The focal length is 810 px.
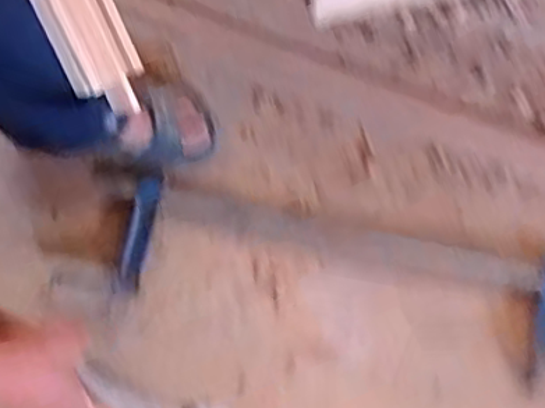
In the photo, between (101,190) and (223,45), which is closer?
(101,190)

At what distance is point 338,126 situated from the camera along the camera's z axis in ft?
3.648

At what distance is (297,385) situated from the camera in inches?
38.44

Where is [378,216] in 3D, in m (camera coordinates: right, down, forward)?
(0.138, 0.016, 1.060)

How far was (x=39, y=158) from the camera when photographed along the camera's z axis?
3.545 ft

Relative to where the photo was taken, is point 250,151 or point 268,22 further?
point 268,22

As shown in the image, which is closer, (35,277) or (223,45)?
(35,277)

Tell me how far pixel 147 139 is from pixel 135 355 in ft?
0.933

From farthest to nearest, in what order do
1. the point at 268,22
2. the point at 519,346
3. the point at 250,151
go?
1. the point at 268,22
2. the point at 250,151
3. the point at 519,346

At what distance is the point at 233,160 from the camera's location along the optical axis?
108.2 cm

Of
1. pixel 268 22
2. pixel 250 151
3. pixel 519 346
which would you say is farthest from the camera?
pixel 268 22

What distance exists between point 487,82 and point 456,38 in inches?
3.18

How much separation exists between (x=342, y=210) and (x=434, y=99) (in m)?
0.225

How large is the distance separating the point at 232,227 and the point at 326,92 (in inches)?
9.72

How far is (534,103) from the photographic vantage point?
114.3 centimetres

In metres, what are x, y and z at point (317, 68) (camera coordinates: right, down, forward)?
(0.064, -0.194, 1.161)

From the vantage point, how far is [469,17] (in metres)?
1.190

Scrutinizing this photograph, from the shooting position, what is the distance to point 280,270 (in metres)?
1.027

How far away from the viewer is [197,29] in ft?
3.838

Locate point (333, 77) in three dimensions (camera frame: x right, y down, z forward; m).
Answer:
(0.087, -0.181, 1.156)

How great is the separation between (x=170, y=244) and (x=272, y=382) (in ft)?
0.705

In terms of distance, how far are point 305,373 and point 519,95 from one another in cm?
49.9

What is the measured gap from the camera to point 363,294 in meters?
1.019
